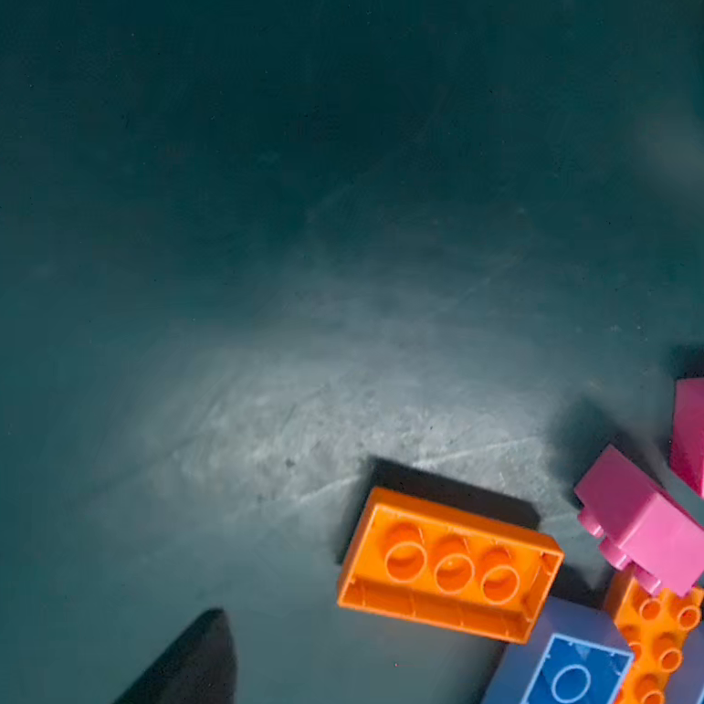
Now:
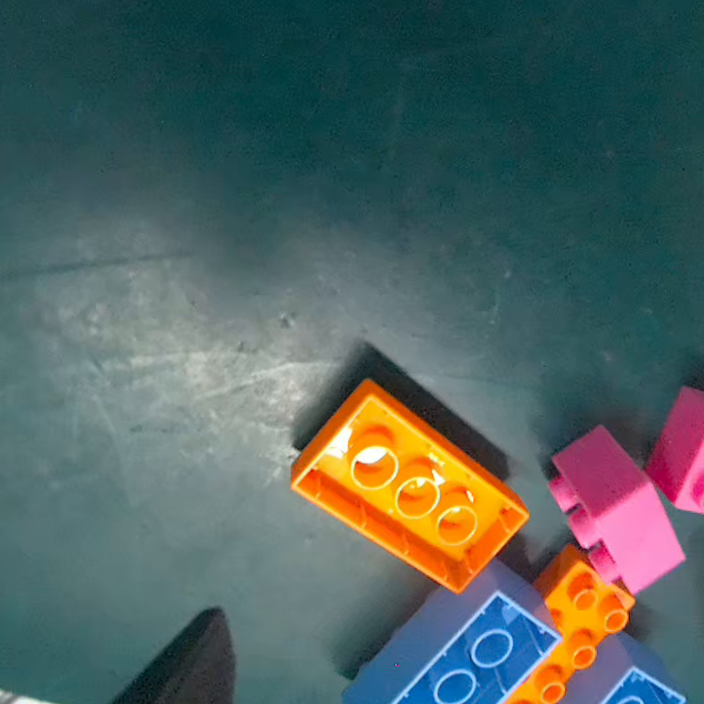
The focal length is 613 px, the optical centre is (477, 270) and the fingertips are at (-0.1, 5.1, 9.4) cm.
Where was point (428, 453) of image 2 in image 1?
[451, 530]
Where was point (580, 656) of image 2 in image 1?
[667, 661]
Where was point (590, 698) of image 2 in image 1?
[689, 696]
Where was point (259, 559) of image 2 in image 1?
[341, 668]
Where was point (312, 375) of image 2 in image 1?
[329, 498]
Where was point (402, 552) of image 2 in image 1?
[459, 625]
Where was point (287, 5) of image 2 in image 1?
[193, 211]
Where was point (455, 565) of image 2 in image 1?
[515, 618]
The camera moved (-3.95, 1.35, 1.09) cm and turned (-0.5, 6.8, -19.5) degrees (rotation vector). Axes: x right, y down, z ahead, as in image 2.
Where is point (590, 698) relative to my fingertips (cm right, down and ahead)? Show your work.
Same point in image 1: (689, 696)
Lens distortion: small, but non-square pixels can throw off triangulation
Depth by eye ≈ 20.7 cm
Right of the camera ≈ 3.8 cm
Down from the camera ≈ 13.4 cm
From the fingertips = (right, down, depth) − fingertips = (3.8, 13.4, 20.7) − (-0.1, 5.1, 9.4) = (3.9, 8.3, 11.3) cm
Between the fingers? no
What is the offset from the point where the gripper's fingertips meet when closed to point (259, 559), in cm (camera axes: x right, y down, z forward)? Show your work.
Same point in image 1: (341, 668)
Lens distortion: small, but non-square pixels can throw off triangulation
Depth by eye ≈ 17.9 cm
Right of the camera ≈ -6.4 cm
Down from the camera ≈ 7.8 cm
From the fingertips = (right, down, depth) − fingertips = (-6.4, 7.8, 17.9) − (-0.1, 5.1, 9.4) = (-6.3, 2.7, 8.5) cm
Between the fingers? no
